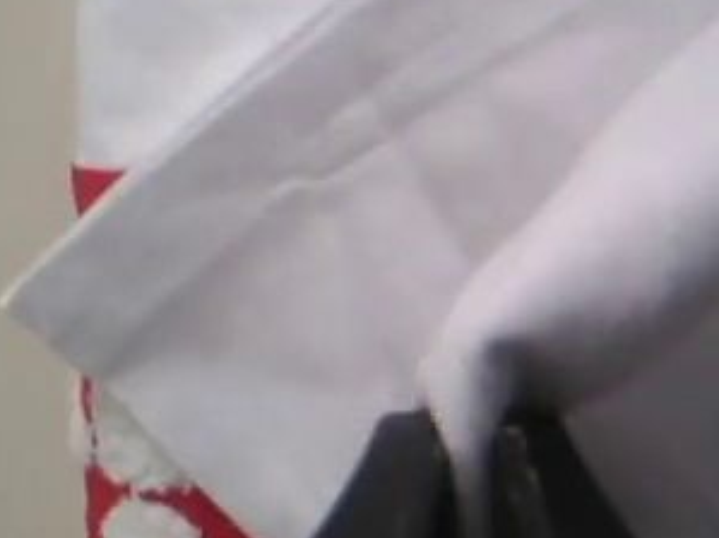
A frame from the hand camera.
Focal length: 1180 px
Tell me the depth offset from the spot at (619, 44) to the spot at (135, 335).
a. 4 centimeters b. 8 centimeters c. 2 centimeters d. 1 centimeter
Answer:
a
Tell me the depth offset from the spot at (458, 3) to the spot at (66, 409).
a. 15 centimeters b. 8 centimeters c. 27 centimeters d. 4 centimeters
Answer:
b
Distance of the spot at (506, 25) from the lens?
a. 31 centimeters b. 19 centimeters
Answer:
b
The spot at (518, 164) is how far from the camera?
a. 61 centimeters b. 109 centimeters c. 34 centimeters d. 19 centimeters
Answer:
d
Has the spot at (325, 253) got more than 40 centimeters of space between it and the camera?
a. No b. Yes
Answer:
a
